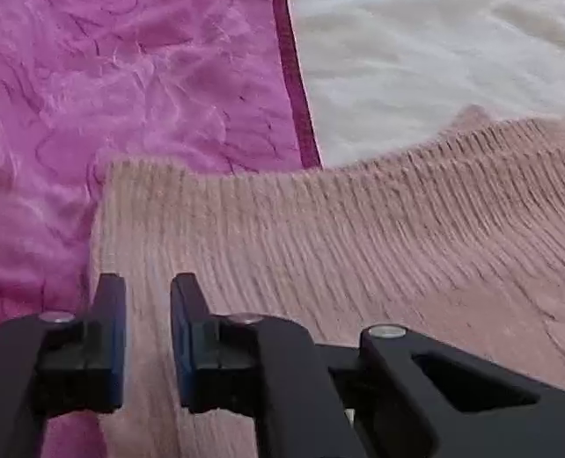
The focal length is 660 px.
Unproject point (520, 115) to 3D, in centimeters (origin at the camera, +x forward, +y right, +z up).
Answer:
(31.4, 12.3, 5.3)

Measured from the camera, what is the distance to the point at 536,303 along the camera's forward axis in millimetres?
230

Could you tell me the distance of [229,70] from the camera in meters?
0.322

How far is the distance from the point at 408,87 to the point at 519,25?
101 millimetres

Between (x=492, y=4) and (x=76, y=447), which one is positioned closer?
(x=76, y=447)

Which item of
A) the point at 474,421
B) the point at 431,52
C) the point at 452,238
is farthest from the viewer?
the point at 431,52

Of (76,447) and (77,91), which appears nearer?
(76,447)

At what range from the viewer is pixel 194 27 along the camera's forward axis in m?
0.338

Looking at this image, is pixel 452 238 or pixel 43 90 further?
pixel 43 90

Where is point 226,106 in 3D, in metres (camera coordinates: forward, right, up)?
(0.307, -0.026, 0.058)

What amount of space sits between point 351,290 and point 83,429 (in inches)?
3.97

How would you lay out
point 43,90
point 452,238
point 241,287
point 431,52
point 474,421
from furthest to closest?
point 431,52 > point 43,90 > point 452,238 > point 241,287 > point 474,421

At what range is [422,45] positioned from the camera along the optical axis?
13.53 inches

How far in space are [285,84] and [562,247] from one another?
0.157 metres

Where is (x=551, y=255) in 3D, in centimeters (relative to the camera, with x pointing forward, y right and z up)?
(24.9, 10.9, -1.4)

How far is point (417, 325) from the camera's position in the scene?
22.1 centimetres

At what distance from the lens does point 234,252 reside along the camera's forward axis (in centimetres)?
23.1

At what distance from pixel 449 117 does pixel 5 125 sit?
0.674 feet

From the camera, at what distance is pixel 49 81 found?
0.293m

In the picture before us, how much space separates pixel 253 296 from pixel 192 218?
0.041 meters

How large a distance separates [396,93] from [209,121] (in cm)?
9.5

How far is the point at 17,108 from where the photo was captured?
0.266 meters

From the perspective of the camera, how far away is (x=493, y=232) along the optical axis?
0.256 meters
